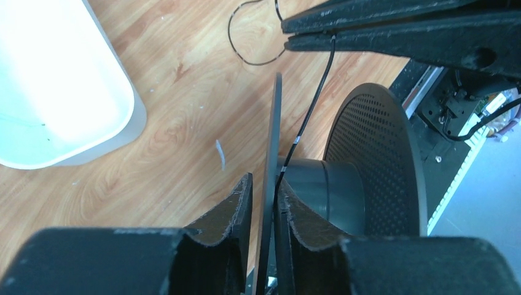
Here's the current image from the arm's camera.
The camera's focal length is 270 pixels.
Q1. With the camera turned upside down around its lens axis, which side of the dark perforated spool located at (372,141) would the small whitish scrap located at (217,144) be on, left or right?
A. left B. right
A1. B

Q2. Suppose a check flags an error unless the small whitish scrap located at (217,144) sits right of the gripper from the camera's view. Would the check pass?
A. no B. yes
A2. A

